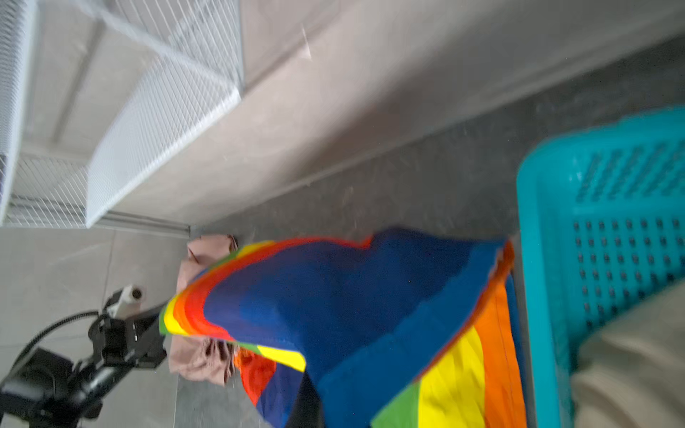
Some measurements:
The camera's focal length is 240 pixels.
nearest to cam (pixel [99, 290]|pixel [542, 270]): pixel [542, 270]
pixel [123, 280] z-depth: 69.2 centimeters
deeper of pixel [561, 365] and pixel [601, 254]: pixel [601, 254]
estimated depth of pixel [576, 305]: 23.6 centimeters
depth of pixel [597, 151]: 18.0 centimeters
